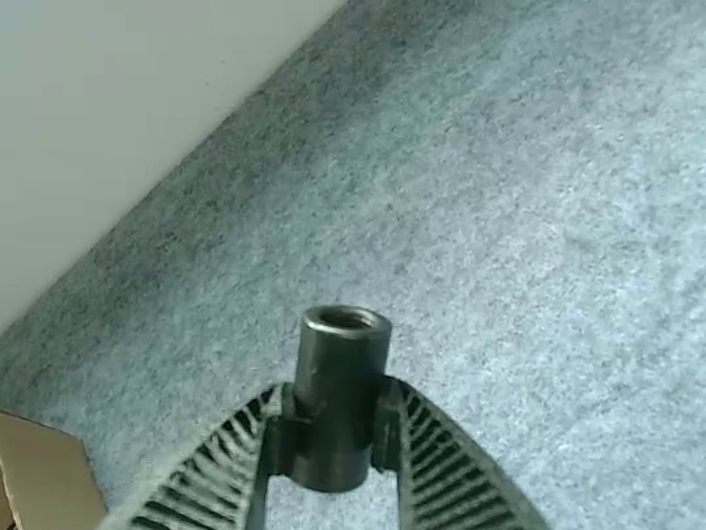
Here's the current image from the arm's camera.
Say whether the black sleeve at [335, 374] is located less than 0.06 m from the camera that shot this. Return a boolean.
False
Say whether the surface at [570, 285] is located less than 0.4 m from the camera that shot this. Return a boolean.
True
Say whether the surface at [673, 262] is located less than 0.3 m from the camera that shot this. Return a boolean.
True
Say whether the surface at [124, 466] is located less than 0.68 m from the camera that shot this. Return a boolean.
True
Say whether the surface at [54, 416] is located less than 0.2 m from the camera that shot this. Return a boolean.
False
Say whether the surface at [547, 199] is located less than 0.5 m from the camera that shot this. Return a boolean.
True
